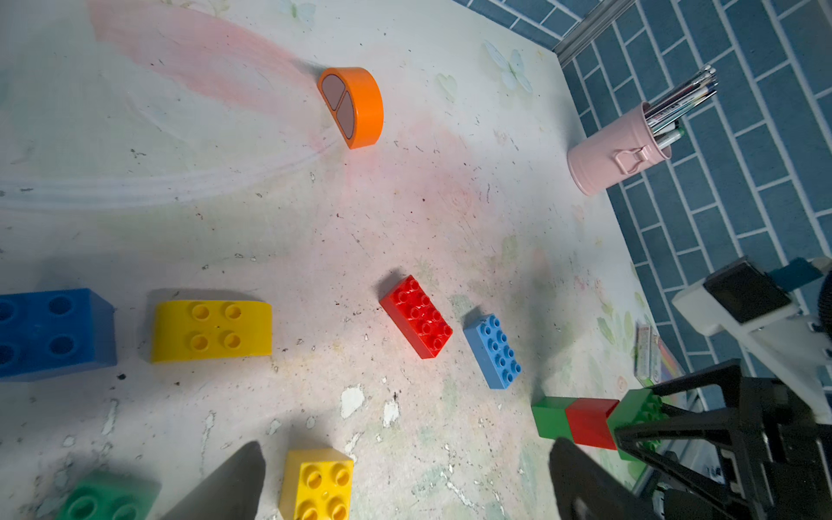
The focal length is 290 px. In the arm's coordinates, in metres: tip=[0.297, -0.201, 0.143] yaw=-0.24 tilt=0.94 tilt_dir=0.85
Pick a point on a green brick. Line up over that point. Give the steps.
Green brick: pixel (550, 408)
Where the gripper would land: (302, 413)
Gap right in the picture ~ 0.250 m
Gap up in the picture ~ -0.006 m
Picture right, in the arm's axes = (cos(yaw), sin(yaw)) = (cos(-0.24), sin(-0.24)) = (0.971, -0.238)
Picture up, in the arm's axes = (-sin(yaw), cos(yaw)) = (0.238, 0.971)
Move = gap right * picture right + gap up * picture up = 0.250 * (0.971, -0.238) + (-0.006) * (0.238, 0.971) = (0.241, -0.065) m
Goal = tip + move = (0.297, -0.201) + (0.241, -0.065) = (0.538, -0.266) m
Distance to move = sqrt(0.241**2 + (-0.065)**2) = 0.250 m
Lined up already (within 0.02 m)? 0.250 >= 0.02, so no
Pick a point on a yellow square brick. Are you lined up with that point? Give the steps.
Yellow square brick: pixel (200, 329)
Where the gripper would land: (302, 413)
Gap right in the picture ~ -0.067 m
Gap up in the picture ~ 0.045 m
Picture right, in the arm's axes = (cos(yaw), sin(yaw)) = (cos(-0.24), sin(-0.24)) = (0.971, -0.238)
Picture up, in the arm's axes = (-sin(yaw), cos(yaw)) = (0.238, 0.971)
Move = gap right * picture right + gap up * picture up = -0.067 * (0.971, -0.238) + 0.045 * (0.238, 0.971) = (-0.054, 0.060) m
Goal = tip + move = (0.297, -0.201) + (-0.054, 0.060) = (0.243, -0.141) m
Distance to move = sqrt((-0.054)**2 + 0.060**2) = 0.081 m
Lined up (within 0.02 m)? 0.081 >= 0.02, so no
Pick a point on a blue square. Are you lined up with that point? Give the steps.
Blue square: pixel (486, 338)
Where the gripper would land: (302, 413)
Gap right in the picture ~ 0.165 m
Gap up in the picture ~ 0.057 m
Picture right, in the arm's axes = (cos(yaw), sin(yaw)) = (cos(-0.24), sin(-0.24)) = (0.971, -0.238)
Picture up, in the arm's axes = (-sin(yaw), cos(yaw)) = (0.238, 0.971)
Move = gap right * picture right + gap up * picture up = 0.165 * (0.971, -0.238) + 0.057 * (0.238, 0.971) = (0.174, 0.016) m
Goal = tip + move = (0.297, -0.201) + (0.174, 0.016) = (0.471, -0.185) m
Distance to move = sqrt(0.174**2 + 0.016**2) = 0.175 m
Lined up (within 0.02 m)? 0.175 >= 0.02, so no
